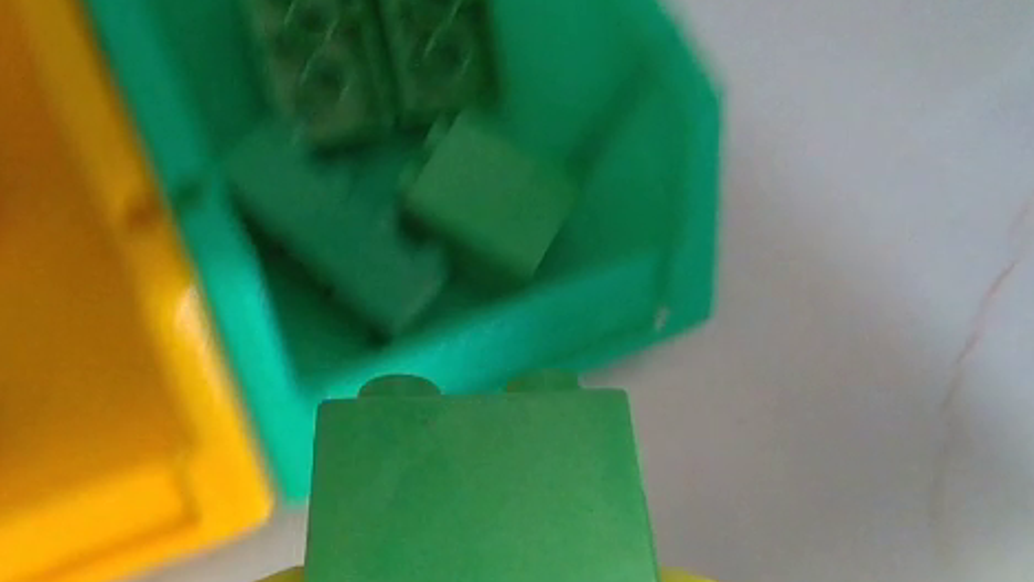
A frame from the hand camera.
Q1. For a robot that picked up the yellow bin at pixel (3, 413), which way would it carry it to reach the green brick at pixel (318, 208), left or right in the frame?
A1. right

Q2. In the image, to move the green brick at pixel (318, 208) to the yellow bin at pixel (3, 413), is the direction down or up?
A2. down

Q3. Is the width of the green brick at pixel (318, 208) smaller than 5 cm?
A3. yes

